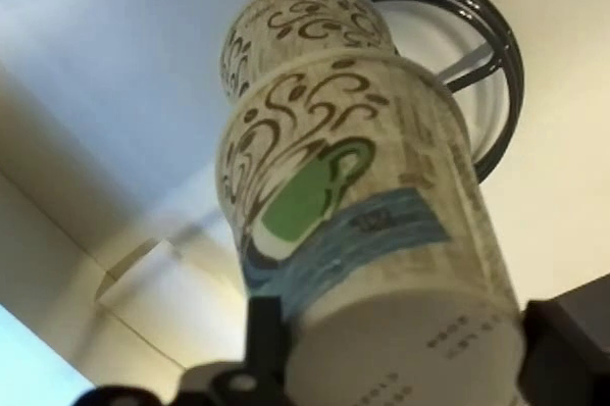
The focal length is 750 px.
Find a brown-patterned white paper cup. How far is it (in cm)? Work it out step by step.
Location: (347, 183)
Edge pixels: (269, 295), (492, 230)
Apparent size = sqrt((492 - 269)**2 + (295 - 230)**2) = 232 px
Physical size ~ 5.3 cm
Depth = focal length * physical size / apparent size = 750 * 5.3 / 232 = 17.1 cm
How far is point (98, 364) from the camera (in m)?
0.586
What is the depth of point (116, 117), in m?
0.538
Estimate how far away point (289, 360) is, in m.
0.156
